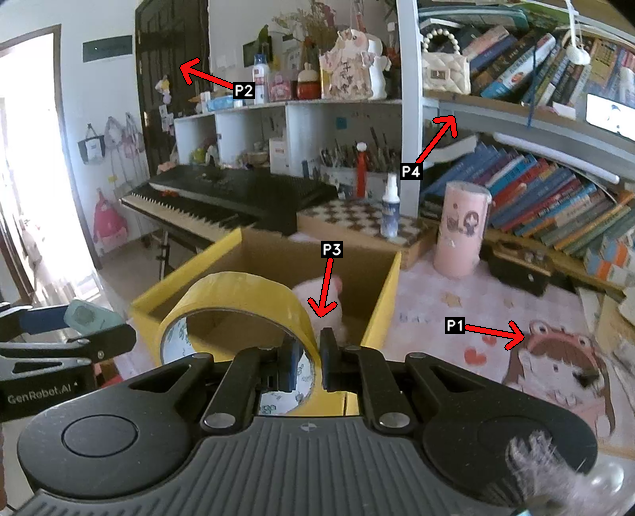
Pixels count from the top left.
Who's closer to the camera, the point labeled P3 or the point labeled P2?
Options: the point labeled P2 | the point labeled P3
the point labeled P3
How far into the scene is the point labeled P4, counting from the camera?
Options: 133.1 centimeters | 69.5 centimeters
69.5 centimeters
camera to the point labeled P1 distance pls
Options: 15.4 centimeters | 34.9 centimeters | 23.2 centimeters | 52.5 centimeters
34.9 centimeters
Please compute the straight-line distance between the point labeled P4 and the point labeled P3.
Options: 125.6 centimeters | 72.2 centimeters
72.2 centimeters
